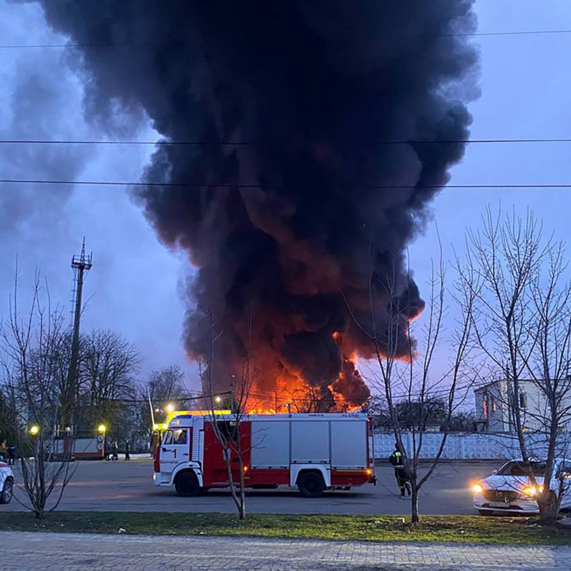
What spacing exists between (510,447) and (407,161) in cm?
2421

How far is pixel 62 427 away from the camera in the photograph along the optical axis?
1429 cm

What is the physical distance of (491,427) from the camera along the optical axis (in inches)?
777

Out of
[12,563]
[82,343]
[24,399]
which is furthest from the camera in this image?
[82,343]

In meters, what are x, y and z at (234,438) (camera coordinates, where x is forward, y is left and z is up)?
(16.59, 1.28, -3.82)

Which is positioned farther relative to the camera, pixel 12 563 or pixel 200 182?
pixel 200 182

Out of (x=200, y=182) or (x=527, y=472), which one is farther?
(x=200, y=182)

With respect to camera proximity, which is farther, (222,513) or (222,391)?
(222,391)

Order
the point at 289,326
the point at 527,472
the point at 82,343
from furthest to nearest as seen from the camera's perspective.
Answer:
1. the point at 82,343
2. the point at 289,326
3. the point at 527,472

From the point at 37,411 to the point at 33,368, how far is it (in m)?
0.96

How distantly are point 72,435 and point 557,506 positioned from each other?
9.04m

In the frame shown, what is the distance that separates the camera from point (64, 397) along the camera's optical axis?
1586 cm

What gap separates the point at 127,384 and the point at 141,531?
1914 inches

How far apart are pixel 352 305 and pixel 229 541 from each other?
26380 mm

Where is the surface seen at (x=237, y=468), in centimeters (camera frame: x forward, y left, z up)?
(2047, 149, -561)

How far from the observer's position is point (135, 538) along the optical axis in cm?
1001

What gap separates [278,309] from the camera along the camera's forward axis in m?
38.2

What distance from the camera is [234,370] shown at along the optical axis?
3325 centimetres

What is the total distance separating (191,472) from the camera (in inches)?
805

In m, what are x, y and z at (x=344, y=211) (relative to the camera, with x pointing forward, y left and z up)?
(37.41, -3.28, 4.14)

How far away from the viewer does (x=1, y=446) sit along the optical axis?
36281 millimetres

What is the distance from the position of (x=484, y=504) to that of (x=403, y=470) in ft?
10.7

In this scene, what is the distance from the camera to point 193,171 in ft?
129
